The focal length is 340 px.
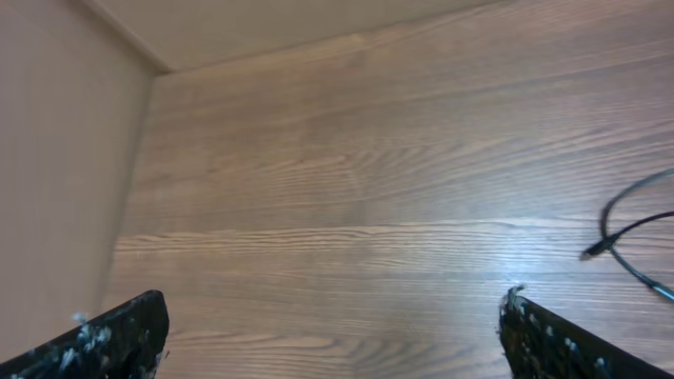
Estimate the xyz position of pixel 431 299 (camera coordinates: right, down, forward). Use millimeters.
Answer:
(125, 147, 461)

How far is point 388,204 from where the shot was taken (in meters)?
0.523

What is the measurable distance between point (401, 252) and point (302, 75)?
387mm

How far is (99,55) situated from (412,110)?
2.070 ft

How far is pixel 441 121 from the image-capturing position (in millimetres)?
540

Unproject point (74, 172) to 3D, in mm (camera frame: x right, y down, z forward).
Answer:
(-482, -33, 618)

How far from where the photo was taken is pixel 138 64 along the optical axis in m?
0.761

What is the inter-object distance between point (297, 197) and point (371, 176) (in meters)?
0.129

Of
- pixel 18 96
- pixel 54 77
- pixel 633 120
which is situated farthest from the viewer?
pixel 54 77

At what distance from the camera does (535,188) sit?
46.5 cm

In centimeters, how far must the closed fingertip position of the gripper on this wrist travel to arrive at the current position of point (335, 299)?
42.5

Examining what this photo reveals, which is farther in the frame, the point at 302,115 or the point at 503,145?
the point at 302,115

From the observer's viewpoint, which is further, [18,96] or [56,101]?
[56,101]

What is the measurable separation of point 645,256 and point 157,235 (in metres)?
0.746

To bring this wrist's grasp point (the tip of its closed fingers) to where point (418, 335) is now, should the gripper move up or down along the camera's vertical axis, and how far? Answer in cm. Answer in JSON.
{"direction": "down", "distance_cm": 15.9}

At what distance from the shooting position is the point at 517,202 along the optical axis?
1.530 feet

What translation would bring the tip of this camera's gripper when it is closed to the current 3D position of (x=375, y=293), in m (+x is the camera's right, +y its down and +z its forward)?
(0.054, 0.112, 0.391)

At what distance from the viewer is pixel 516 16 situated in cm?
55.9

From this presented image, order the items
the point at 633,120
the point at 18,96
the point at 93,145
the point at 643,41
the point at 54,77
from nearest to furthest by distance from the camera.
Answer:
the point at 633,120
the point at 643,41
the point at 18,96
the point at 54,77
the point at 93,145

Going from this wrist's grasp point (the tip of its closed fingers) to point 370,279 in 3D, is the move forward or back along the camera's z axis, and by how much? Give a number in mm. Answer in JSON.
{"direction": "forward", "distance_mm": 400}

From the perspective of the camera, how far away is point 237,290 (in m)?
0.555

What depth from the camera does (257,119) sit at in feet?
2.159

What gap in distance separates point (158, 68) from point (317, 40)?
38.4 centimetres

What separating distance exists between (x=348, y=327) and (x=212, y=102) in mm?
520

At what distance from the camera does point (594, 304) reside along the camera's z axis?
40.4cm

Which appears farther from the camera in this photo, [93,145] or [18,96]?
[93,145]

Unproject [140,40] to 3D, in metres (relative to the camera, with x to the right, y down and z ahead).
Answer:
(-0.406, -0.308, 0.696)
